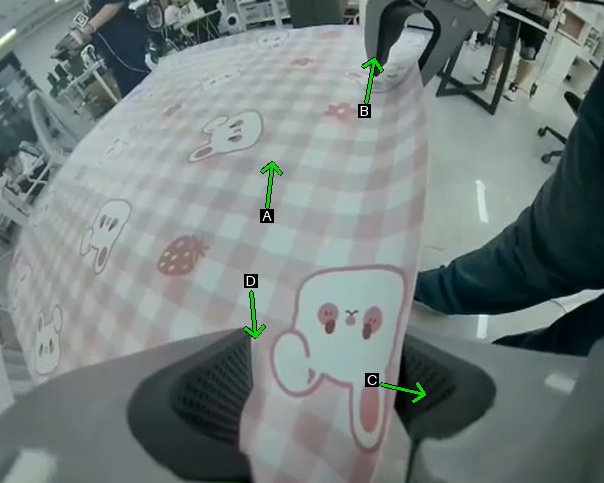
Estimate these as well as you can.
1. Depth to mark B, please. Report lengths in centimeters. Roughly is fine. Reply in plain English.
Depth: 17 cm.
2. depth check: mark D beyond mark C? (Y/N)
Y
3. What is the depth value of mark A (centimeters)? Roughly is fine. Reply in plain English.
Approximately 17 cm.
